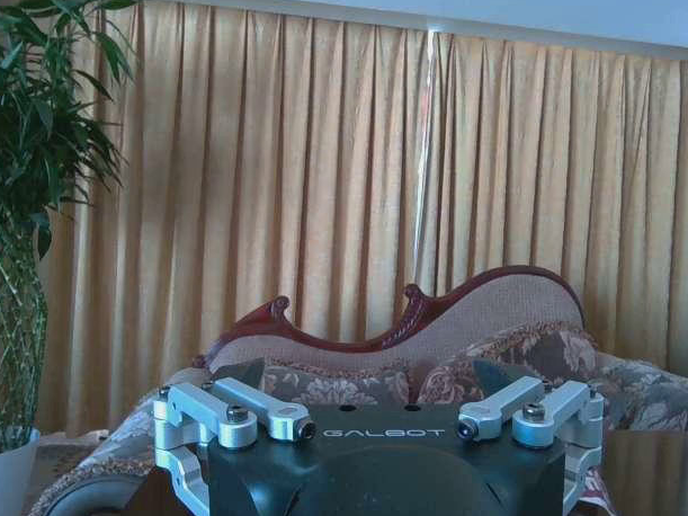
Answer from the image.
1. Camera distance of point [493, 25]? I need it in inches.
93.5 in
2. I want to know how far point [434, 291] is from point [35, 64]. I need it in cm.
208.3 cm
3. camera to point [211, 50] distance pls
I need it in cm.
235.1 cm
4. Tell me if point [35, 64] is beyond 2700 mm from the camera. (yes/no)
no
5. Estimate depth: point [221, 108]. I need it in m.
2.362 m
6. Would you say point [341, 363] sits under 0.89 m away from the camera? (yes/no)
no
